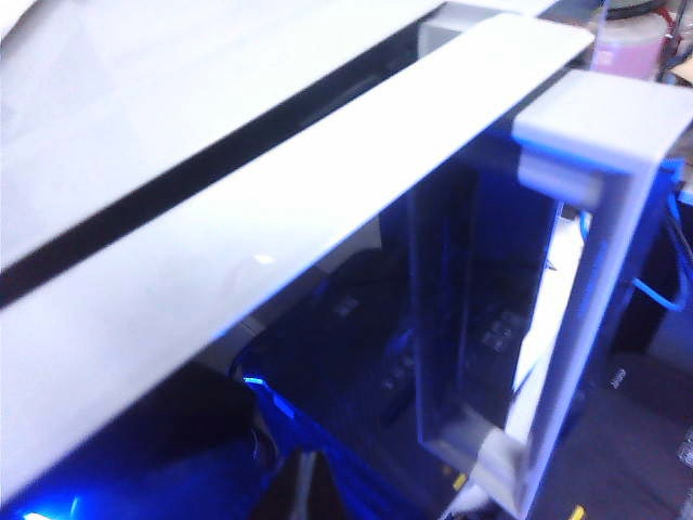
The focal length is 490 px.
<question>distance camera the spot at (142, 304)
Give it in cm.</question>
<answer>7.9 cm</answer>
<question>Is the distance from the camera to the spot at (90, 392) greater than the distance to the spot at (420, 88)? Reply YES or NO.</question>
<answer>NO</answer>
<question>What is the true 3D distance from the spot at (420, 88) to the spot at (174, 254) (cm)?</question>
<answer>6.9 cm</answer>
<question>Nearer to camera: the spot at (262, 203), or the spot at (53, 412)?</question>
<answer>the spot at (53, 412)</answer>
<question>I want to know how far the spot at (195, 192) is from the camera. Give it in cm.</question>
<answer>11.1 cm</answer>
<question>I want to know how far the spot at (174, 254) is from the camera. Give it in cm.</question>
<answer>8.5 cm</answer>
